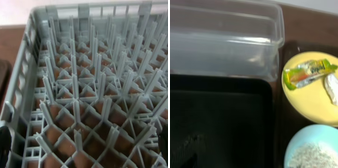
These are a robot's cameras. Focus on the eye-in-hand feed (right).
Question: For the blue bowl seen at (316, 149), what's the left/right correction for the gripper in centimeters? Count right as positive.
Answer: 7.0

Question: If the hand keeps moving straight where it points, how far until the fingertips are level with the blue bowl seen at (316, 149) in centimeters?
Answer: 11.1

Question: Measure the sideways offset of the wrapper seen at (309, 72) from the jaws. Answer in centimeters. Positive means right.
Answer: 7.4

Question: What vertical correction in the tool frame aligns the tool tip with the blue bowl seen at (316, 149) in centimeters? Use signs: + is up.
Answer: -14.0

Question: Let me know the depth of the wrapper seen at (309, 72). Answer in centimeters.
Answer: 33.7

